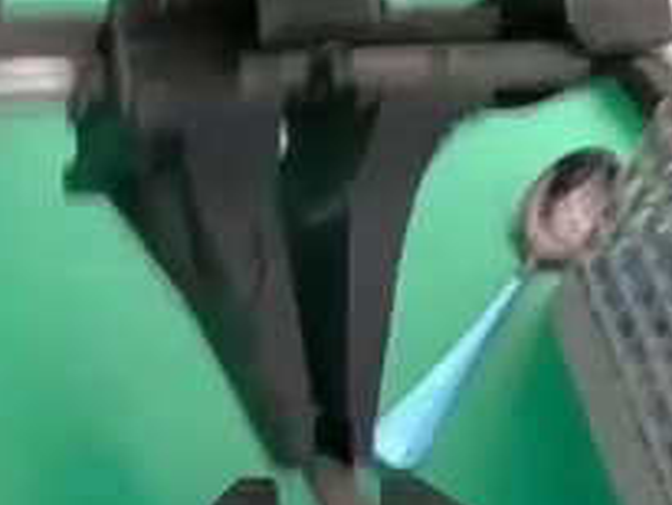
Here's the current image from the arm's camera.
(1) Calculate the distance from the point at (158, 241) to the point at (375, 290).
(A) 8.0cm
(B) 4.6cm
Solution: B
(2) 50cm: is the point at (336, 103) farther than that from the camera?
(A) Yes
(B) No
Solution: B
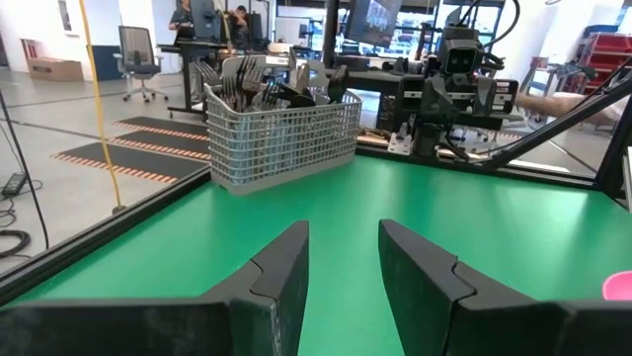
(3) Calculate the distance from the point at (330, 221) to the point at (45, 219).
(A) 69.2cm
(B) 213.2cm
(C) 121.5cm
Solution: B
(4) 60cm: is the point at (315, 270) farther than that from the camera?
(A) Yes
(B) No
Solution: B
